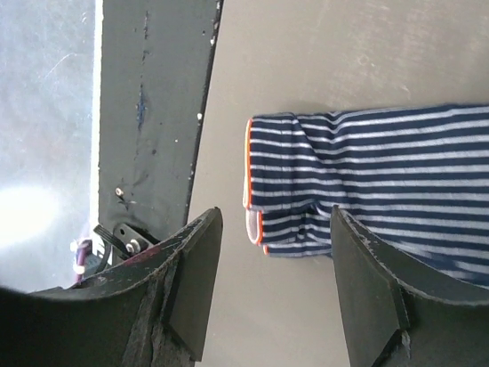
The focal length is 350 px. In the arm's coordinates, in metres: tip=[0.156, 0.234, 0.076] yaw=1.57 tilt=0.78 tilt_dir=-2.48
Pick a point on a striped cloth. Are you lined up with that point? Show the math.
Striped cloth: at (460, 185)
Where the gripper would land if lowered straight down: (319, 189)
Offset right in the picture ≈ 0.066 m
Offset up in the picture ≈ 0.011 m
Picture right, in the arm's axes = (cos(yaw), sin(yaw)) = (cos(1.57), sin(1.57)) = (0.001, 1.000)
Picture up, in the arm's axes = (-sin(yaw), cos(yaw)) = (-1.000, 0.001)
Move = offset right × picture right + offset up × picture up = 0.066 × (0.001, 1.000) + 0.011 × (-1.000, 0.001) = (-0.011, 0.066) m
Target = tip + move = (0.156, 0.234) + (-0.011, 0.066) = (0.145, 0.300) m
Distance to move = √((-0.011)² + 0.066²) = 0.067 m
Lined up (within 0.02 m)? 0.067 ≥ 0.02, so no
